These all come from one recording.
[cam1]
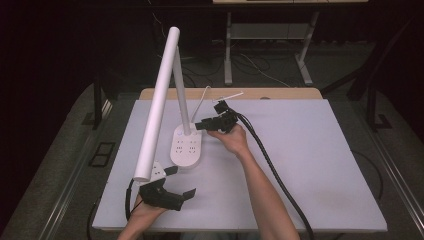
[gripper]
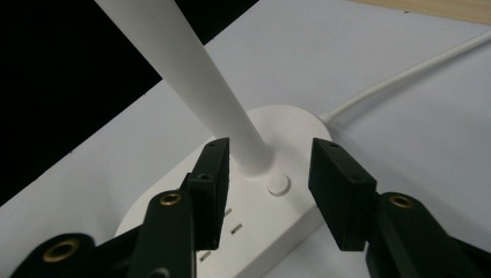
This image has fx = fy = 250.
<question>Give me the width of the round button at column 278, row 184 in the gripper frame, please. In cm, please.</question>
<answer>approx. 1.4 centimetres</answer>
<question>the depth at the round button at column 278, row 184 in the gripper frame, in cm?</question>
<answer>approx. 15.6 centimetres</answer>
